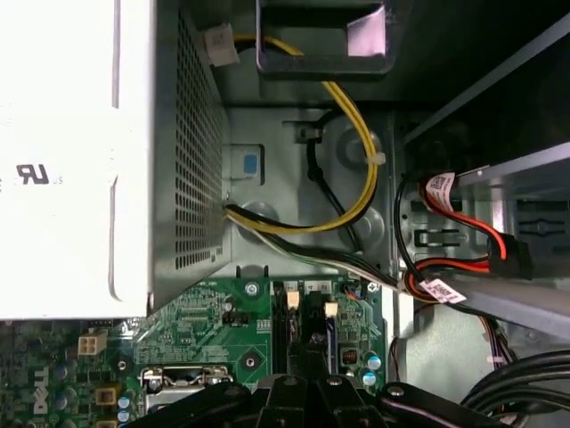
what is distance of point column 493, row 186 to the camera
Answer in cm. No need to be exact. 16 centimetres.
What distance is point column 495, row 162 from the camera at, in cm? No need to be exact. 14 centimetres.
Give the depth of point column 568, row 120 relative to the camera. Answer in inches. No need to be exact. 4 inches.
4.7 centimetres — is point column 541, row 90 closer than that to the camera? No.
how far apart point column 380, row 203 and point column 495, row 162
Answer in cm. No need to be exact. 10 centimetres.
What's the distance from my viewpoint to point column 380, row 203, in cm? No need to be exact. 23 centimetres.
